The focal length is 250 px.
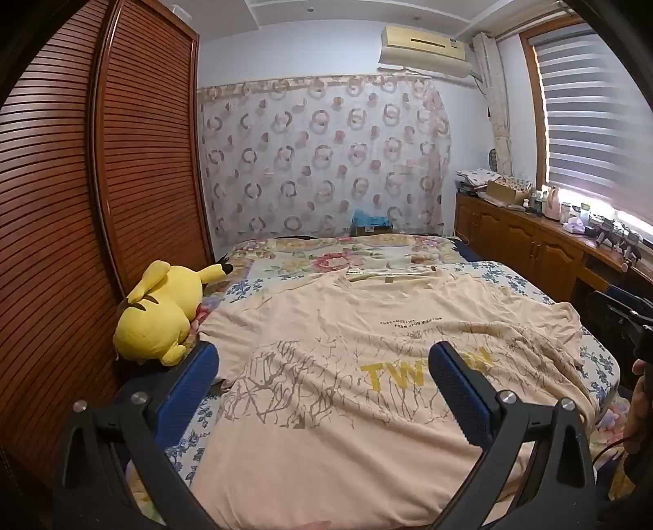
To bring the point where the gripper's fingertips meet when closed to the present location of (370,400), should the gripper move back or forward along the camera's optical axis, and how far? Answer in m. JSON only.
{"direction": "forward", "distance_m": 0.116}

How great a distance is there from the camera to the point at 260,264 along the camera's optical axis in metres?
1.265

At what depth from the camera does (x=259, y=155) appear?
1.973 metres

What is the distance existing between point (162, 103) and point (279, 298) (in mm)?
1037

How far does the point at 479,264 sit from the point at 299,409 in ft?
1.795

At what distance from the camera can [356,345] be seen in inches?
13.14

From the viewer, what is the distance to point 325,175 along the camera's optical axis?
81.70 inches

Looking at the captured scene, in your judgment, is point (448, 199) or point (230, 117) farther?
point (448, 199)

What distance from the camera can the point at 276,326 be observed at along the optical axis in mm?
378

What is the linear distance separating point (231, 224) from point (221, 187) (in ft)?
1.184

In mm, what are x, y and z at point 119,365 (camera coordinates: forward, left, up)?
(558, 655, -301)

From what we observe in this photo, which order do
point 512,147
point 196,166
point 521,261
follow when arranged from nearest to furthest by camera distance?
point 196,166, point 521,261, point 512,147

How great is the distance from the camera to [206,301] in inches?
32.37

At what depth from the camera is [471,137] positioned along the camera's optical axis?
189.6cm

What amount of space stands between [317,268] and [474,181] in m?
1.603

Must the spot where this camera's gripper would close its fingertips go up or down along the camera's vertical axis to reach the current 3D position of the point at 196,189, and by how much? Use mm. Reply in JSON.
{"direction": "up", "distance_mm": 470}

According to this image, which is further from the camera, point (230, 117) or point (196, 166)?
point (230, 117)

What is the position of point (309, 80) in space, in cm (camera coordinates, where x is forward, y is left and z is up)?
(170.5, 12.7, 164.9)

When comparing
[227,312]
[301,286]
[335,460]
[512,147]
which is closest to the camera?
[335,460]

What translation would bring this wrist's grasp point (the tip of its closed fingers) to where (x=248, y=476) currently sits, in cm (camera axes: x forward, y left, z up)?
(2.9, 6.7, -14.9)

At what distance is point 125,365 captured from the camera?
22.55 inches

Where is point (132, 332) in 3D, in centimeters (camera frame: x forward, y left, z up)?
(51.2, 51.4, -16.4)

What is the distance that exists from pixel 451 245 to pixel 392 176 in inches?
36.79

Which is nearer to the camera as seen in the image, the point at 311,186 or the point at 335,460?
the point at 335,460

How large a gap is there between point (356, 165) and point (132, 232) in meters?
1.844

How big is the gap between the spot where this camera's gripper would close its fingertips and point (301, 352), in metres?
0.205

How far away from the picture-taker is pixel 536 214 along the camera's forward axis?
1308 mm
